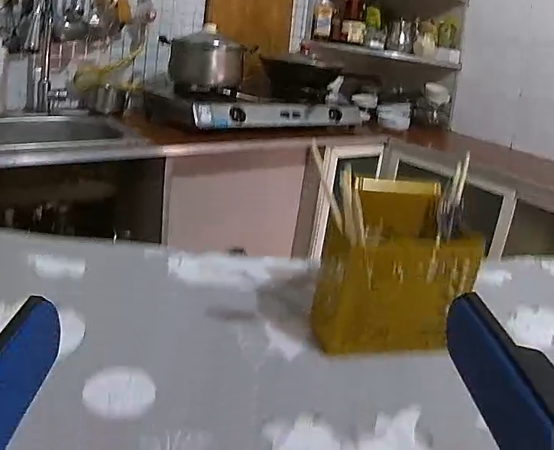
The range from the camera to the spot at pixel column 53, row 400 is 33.3 centimetres.
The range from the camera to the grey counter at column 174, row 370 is 40.4 centimetres.
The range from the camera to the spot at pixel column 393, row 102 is 218.9 centimetres.
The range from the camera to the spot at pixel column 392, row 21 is 204.6 centimetres.
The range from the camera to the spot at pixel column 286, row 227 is 163.3 centimetres.
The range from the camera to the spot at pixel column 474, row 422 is 37.8 centimetres.
